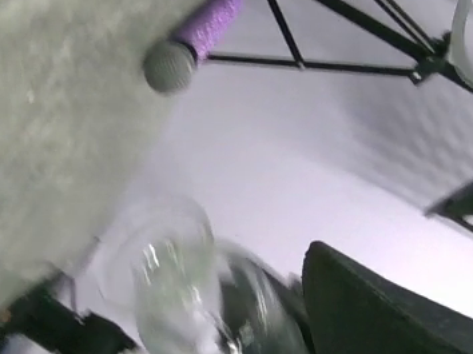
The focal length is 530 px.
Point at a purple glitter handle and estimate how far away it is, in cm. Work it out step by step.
Position in the image: (202, 30)
Edges: (198, 8), (224, 32)
Apparent size = √((224 - 198)² + (32 - 8)²) = 35 px
Real size ≈ 4.1 cm
Depth = focal length × real size / apparent size = 530 × 4.1 / 35 = 62.1 cm
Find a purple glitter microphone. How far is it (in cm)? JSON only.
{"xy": [175, 56], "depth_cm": 53.0}
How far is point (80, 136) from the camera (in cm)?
49.2
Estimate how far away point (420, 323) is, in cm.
8.5
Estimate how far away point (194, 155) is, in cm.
94.5
